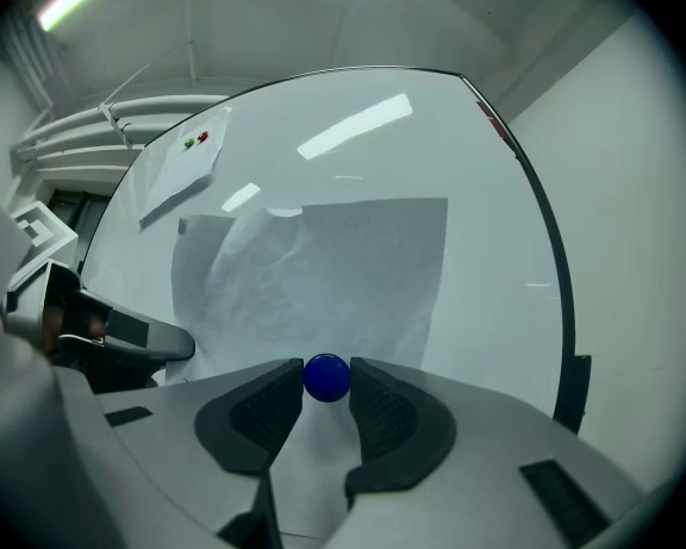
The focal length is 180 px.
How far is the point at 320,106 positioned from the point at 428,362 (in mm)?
375

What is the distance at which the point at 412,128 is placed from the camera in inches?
7.47

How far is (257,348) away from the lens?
0.14 meters

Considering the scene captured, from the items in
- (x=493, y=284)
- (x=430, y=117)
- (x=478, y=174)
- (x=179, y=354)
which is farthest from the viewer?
(x=430, y=117)

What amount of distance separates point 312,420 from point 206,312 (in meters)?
0.14

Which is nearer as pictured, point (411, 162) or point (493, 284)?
point (493, 284)

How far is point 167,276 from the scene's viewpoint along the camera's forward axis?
0.562ft

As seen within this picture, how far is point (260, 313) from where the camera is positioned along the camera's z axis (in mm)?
142

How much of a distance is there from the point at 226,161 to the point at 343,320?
0.956 feet

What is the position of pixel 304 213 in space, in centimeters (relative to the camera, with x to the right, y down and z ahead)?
(-3.7, -5.9, 16.6)

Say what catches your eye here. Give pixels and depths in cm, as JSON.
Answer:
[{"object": "round blue magnet", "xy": [328, 379], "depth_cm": 10.1}, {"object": "sheet", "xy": [320, 264], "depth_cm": 14.7}]

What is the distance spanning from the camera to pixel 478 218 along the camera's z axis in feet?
0.47

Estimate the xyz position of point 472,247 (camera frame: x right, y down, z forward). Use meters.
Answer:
(0.112, -0.023, 0.138)

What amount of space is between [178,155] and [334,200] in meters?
0.43

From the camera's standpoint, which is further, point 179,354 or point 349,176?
point 349,176

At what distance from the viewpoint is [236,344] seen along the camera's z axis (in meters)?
0.14

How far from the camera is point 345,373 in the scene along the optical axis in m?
0.10

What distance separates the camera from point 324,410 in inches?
4.56
